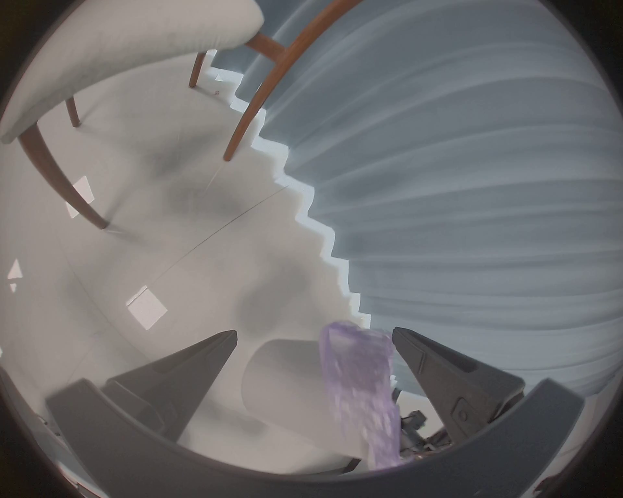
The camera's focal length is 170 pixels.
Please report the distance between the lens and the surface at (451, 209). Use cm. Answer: 39.7 cm
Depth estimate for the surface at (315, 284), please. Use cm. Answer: 74.0 cm
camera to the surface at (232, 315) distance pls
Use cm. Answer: 48.9 cm
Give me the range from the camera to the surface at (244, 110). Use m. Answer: 0.517 m
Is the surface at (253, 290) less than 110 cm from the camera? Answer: yes
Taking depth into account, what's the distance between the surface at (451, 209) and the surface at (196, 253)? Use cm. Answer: 75.3 cm
